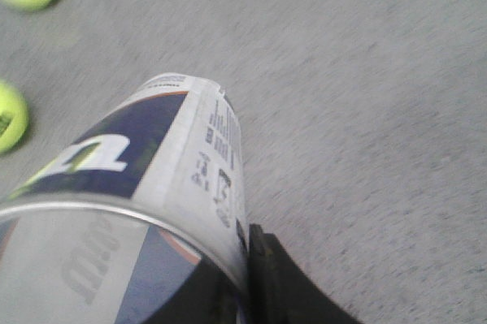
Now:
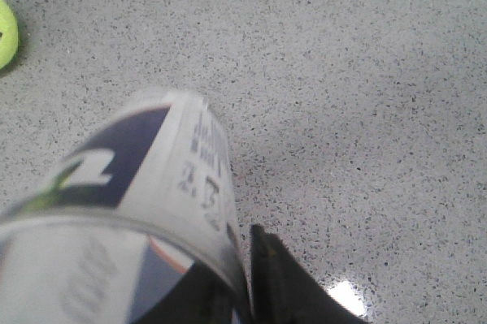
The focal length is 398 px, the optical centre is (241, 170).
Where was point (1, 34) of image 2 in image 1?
[12, 117]
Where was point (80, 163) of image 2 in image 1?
moved
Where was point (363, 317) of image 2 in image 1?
out of view
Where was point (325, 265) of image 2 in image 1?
hidden
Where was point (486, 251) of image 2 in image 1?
[455, 273]
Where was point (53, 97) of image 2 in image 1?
hidden
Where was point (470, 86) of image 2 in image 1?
[422, 128]
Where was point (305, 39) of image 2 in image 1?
[274, 100]
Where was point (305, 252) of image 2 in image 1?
hidden
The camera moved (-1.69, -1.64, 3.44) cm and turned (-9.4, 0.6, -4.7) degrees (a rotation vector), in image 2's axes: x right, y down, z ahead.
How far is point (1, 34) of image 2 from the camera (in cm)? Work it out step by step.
In image 1: (12, 117)
Lens distortion: small
With the camera's turn undone = (12, 117) rotated by (9.4, -0.6, 4.7) degrees = (5, 28)
Disparity in y = 28 - 34 = -6 px, too small to triangulate
Depth ≈ 28.5 cm
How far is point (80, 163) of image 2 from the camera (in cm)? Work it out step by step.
In image 1: it moved, so can't triangulate
Depth ≈ 12.9 cm
